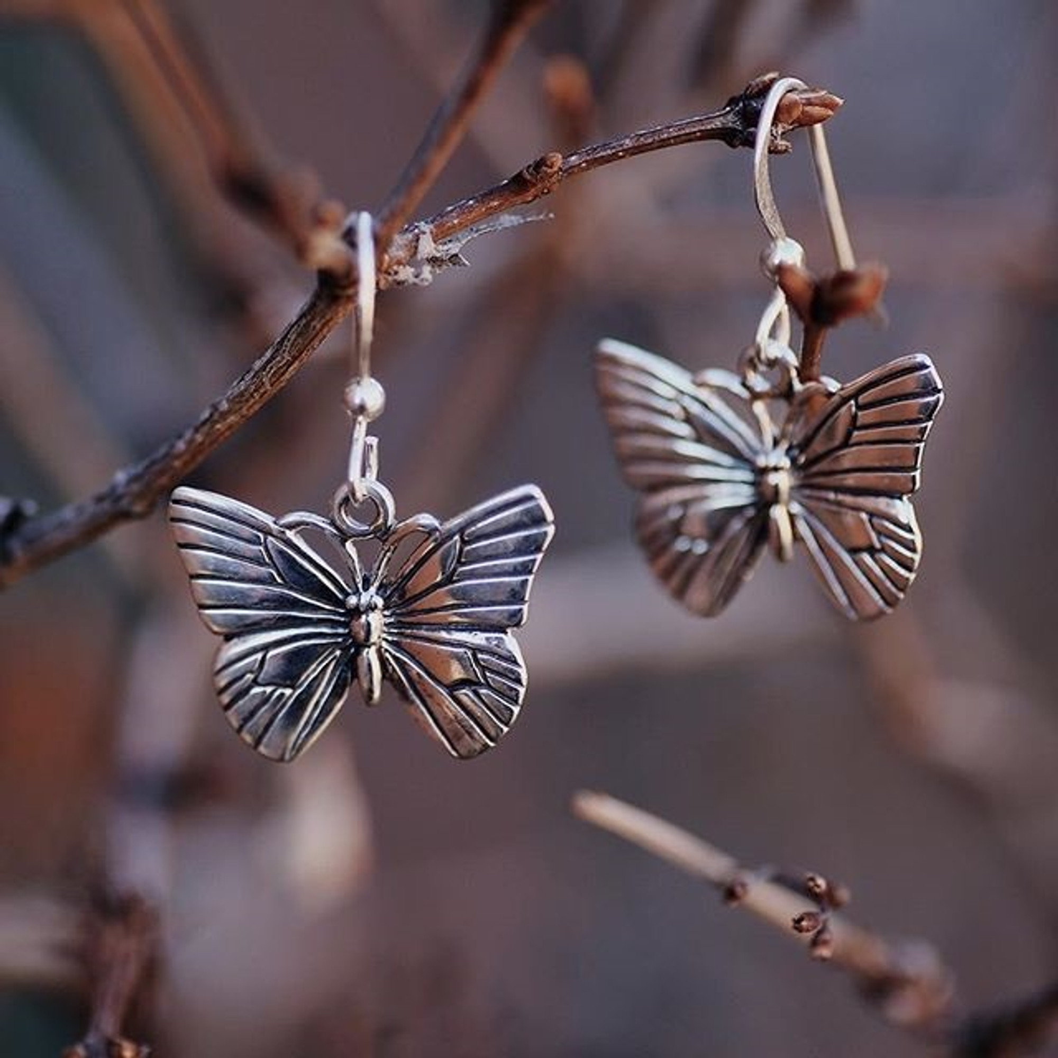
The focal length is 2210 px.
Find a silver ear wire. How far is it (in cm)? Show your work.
Location: (362, 380)
Endpoints: (359, 500), (364, 210)
Apparent size = √((364 - 359)² + (500 - 210)²) = 290 px
True size ≈ 1.5 cm
Depth = focal length · true size / apparent size = 2210 · 1.5 / 290 = 11.4 cm
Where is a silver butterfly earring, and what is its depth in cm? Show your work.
Location: (364, 602)
Endpoints: (169, 517), (520, 657)
Apparent size = √((520 - 169)² + (657 - 517)²) = 378 px
True size ≈ 2.0 cm
Depth = focal length · true size / apparent size = 2210 · 2.0 / 378 = 11.7 cm
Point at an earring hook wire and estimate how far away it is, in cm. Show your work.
Location: (819, 168)
Endpoints: (768, 90), (840, 267)
Apparent size = √((840 - 768)² + (267 - 90)²) = 191 px
True size ≈ 1.0 cm
Depth = focal length · true size / apparent size = 2210 · 1.0 / 191 = 11.6 cm
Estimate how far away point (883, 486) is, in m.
0.12
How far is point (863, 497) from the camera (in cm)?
12.4
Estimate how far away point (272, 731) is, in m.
0.12
